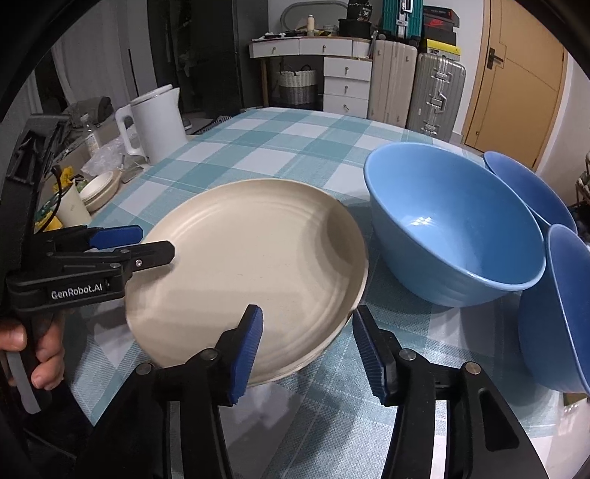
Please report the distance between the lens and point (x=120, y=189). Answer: Approximately 0.574 m.
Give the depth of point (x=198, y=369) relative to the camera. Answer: Approximately 0.064 m.
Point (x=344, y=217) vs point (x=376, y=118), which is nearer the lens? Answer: Point (x=344, y=217).
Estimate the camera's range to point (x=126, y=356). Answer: Approximately 0.152 m.
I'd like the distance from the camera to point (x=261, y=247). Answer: Approximately 0.223 m.
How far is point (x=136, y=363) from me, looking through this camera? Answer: Approximately 0.149 m.
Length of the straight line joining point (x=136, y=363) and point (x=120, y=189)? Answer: Approximately 0.661 m.
